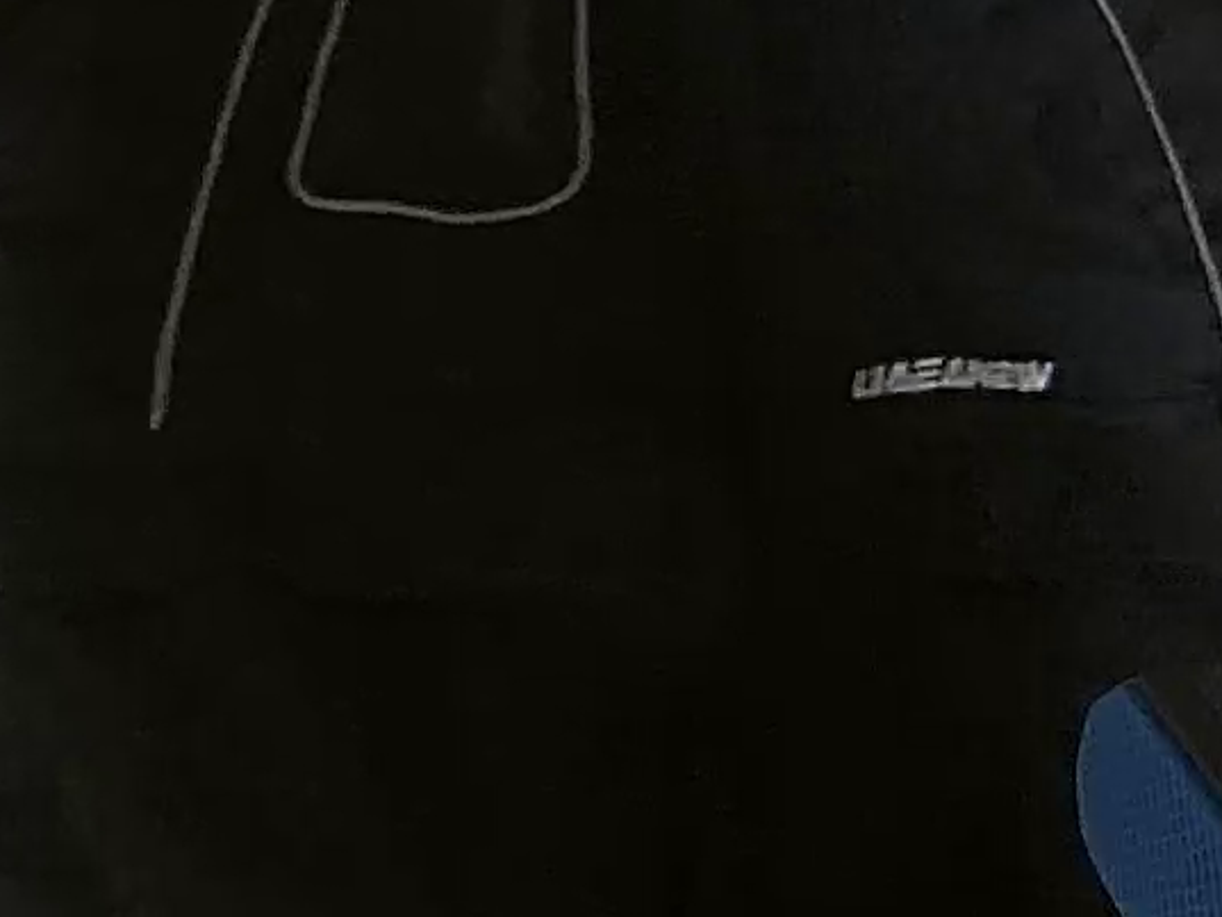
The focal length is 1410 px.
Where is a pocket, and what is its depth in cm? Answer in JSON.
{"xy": [449, 101], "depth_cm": 50.7}
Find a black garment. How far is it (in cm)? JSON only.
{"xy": [651, 101], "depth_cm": 50.4}
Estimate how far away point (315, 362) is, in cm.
47.4
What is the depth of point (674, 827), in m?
0.419
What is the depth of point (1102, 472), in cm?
44.8
